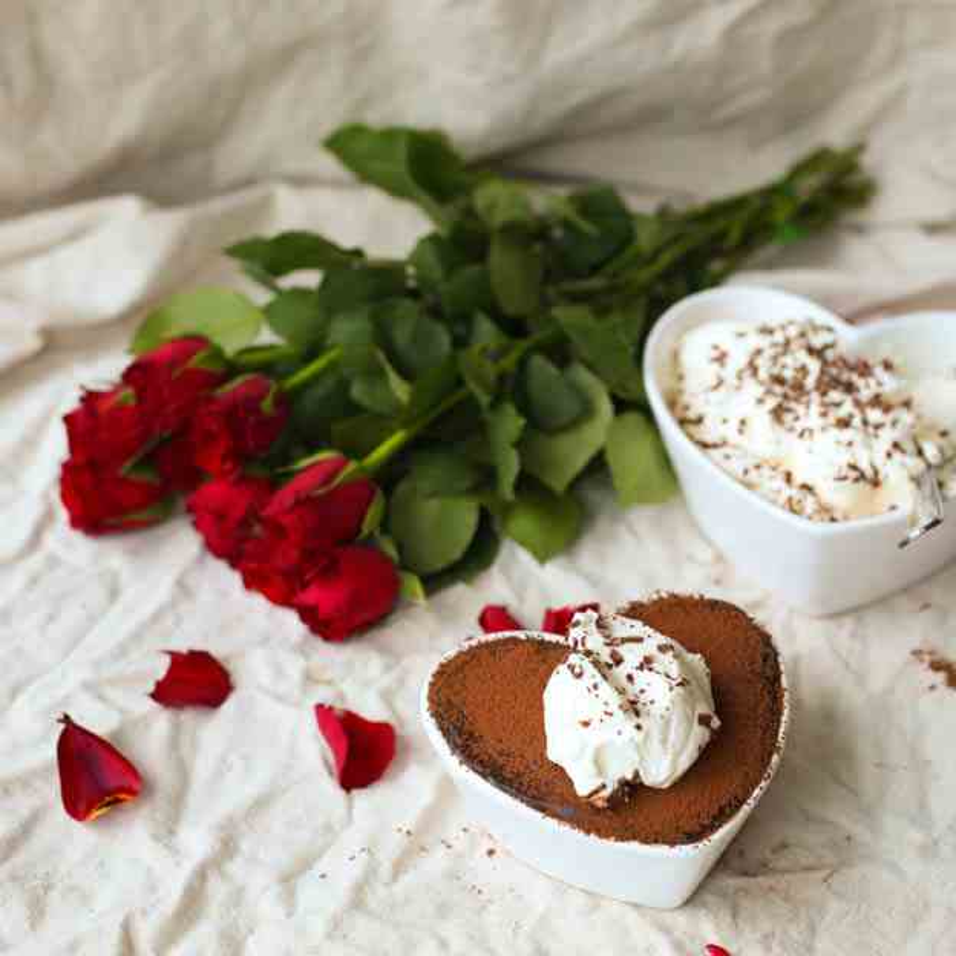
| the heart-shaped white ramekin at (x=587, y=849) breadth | 9.3 cm. |
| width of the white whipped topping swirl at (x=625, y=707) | 4.8 cm. |
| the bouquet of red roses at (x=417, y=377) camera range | 73.9 cm. |
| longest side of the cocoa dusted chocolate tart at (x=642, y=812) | 10.0 cm. |
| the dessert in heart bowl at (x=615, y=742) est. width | 10.2 cm. |
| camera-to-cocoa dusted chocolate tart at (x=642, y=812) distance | 60.1 cm. |
